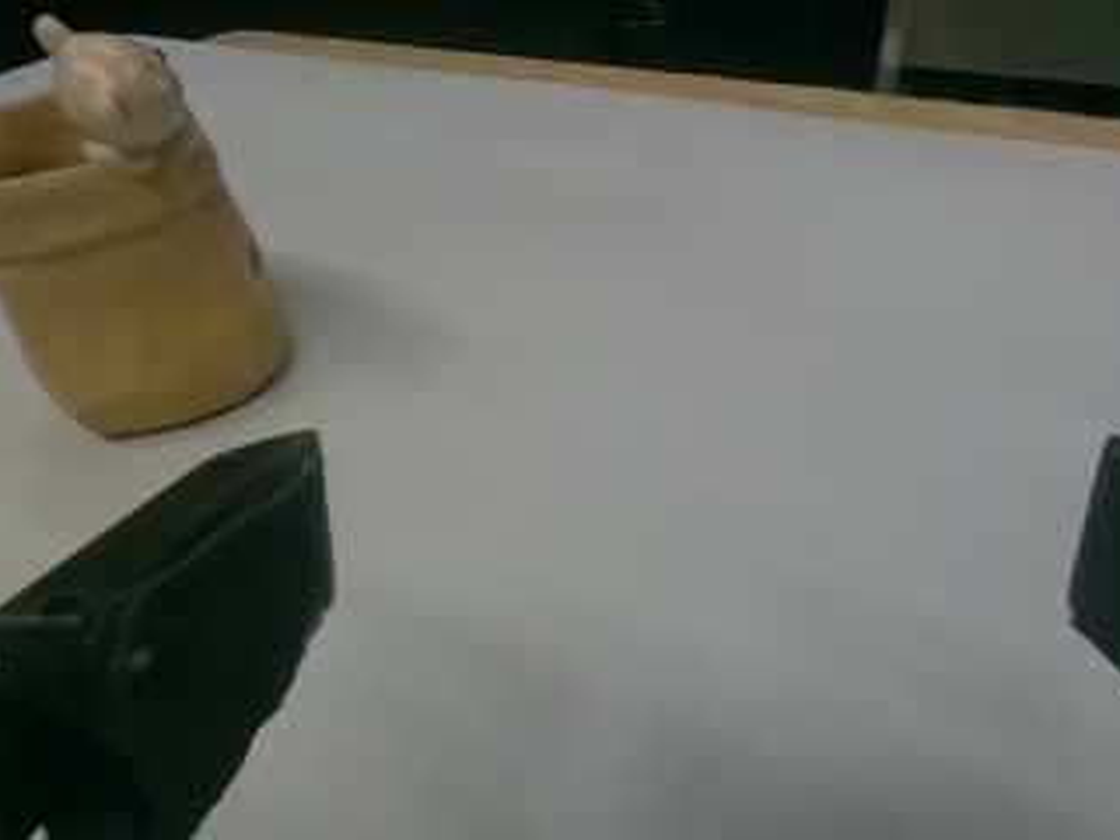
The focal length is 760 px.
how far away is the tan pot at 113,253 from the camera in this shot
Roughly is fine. It's 19 cm away.
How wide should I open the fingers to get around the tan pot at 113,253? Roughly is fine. Roughly 6 cm.
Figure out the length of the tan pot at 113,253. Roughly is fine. It's 11 cm long.
